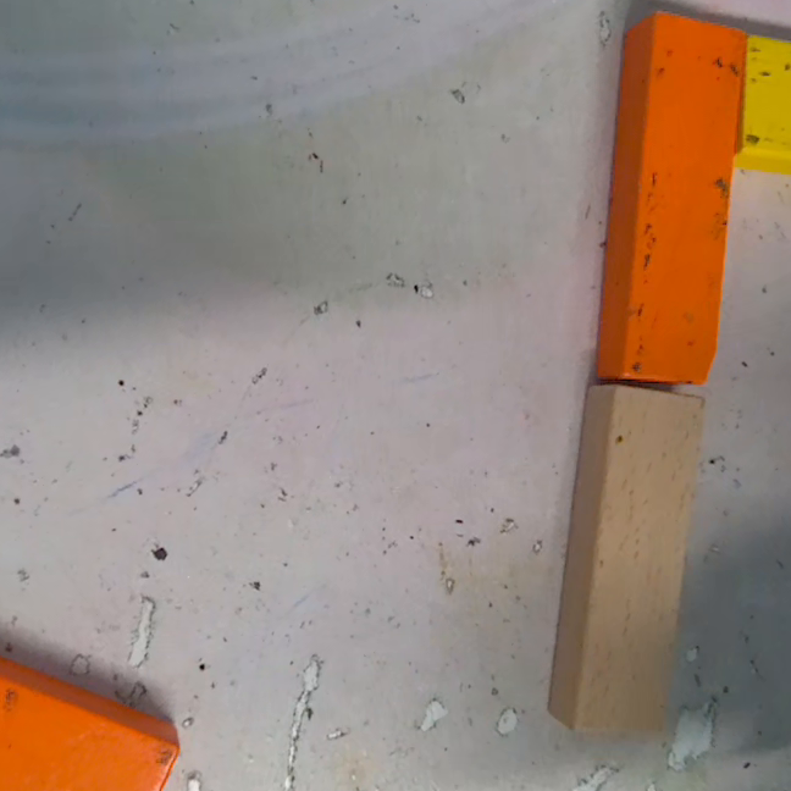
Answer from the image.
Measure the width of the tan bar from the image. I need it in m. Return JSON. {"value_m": 0.033}
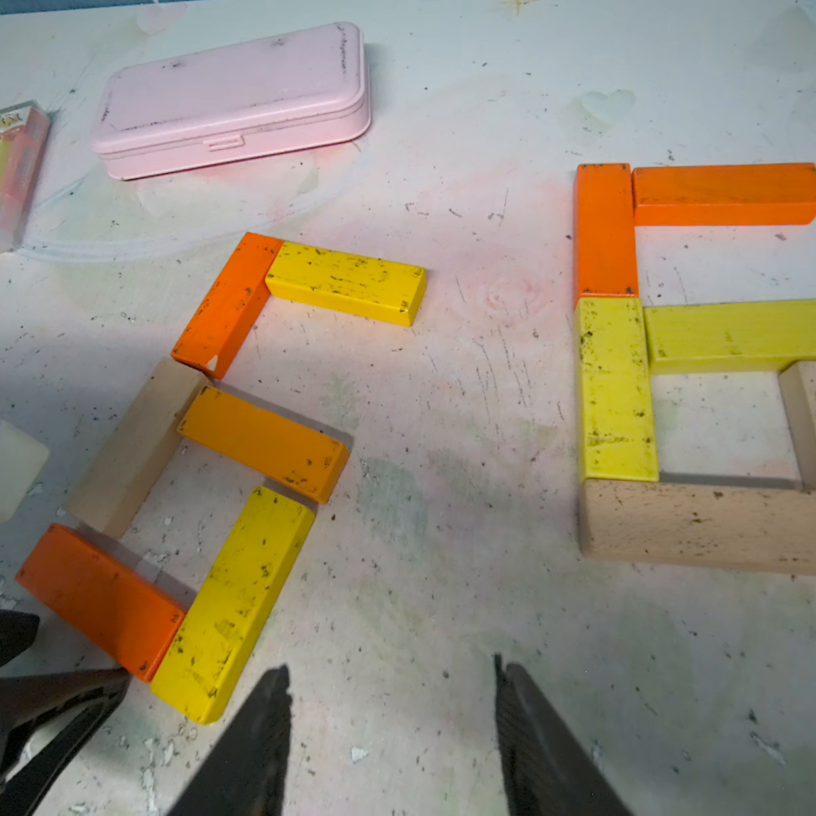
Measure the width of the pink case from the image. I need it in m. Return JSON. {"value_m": 0.086}
